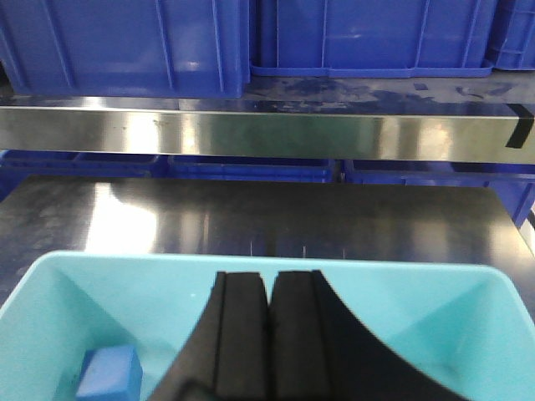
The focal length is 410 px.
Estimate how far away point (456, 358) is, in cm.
31.8
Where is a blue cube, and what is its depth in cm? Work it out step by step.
Position in the image: (109, 374)
Edge pixels: (81, 373), (142, 373)
Apparent size = 142 - 81 = 61 px
Actual size ≈ 4.5 cm
Depth = focal length · actual size / apparent size = 410 · 4.5 / 61 = 30.2 cm
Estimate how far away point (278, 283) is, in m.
0.100
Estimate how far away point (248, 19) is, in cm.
52.2
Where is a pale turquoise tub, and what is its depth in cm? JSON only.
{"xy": [109, 271], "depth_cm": 29.8}
